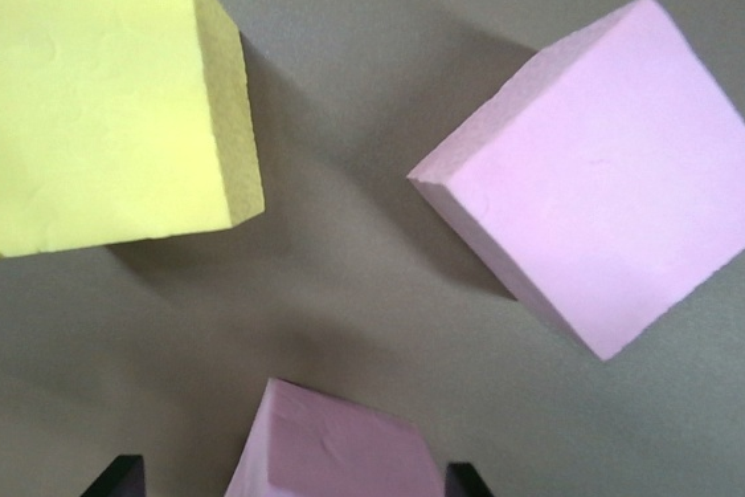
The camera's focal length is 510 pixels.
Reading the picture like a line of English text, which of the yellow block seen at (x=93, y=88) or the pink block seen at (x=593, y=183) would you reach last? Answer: the pink block
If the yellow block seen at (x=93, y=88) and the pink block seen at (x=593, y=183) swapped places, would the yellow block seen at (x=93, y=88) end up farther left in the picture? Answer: no
